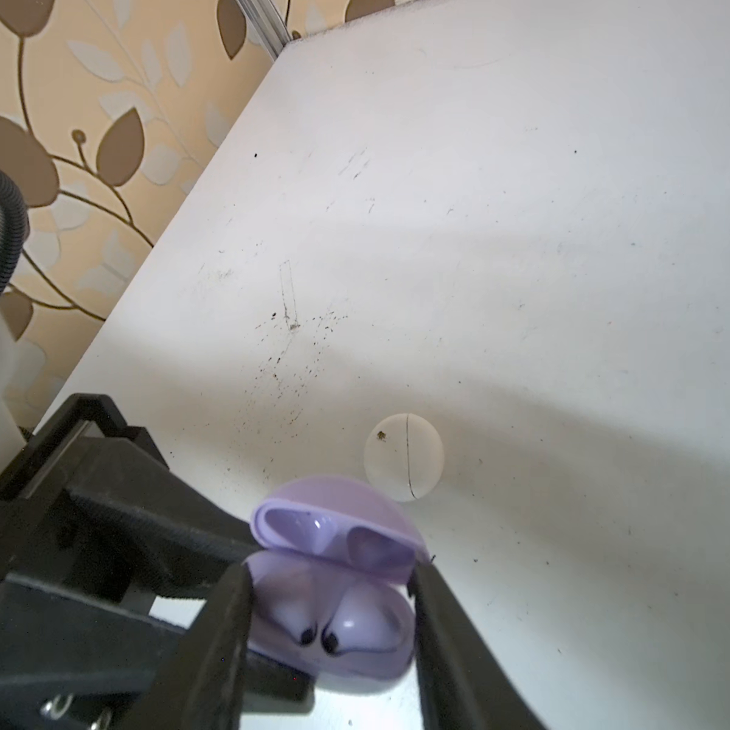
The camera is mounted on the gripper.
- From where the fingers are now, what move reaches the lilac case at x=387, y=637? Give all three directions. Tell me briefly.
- The fingertips need to go 1.4 centimeters right, 1.0 centimeters down and 0.5 centimeters back.
